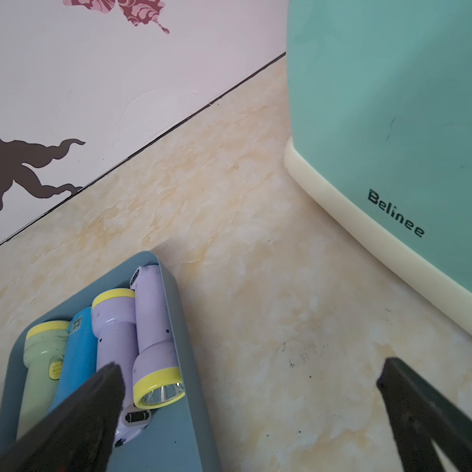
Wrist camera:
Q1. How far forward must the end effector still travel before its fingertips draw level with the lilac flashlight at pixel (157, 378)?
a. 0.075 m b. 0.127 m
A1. a

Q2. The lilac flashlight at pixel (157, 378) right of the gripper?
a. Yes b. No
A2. b

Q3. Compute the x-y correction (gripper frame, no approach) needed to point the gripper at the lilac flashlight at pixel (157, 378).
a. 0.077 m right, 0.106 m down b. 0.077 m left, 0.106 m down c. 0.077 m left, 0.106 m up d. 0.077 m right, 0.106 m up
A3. b

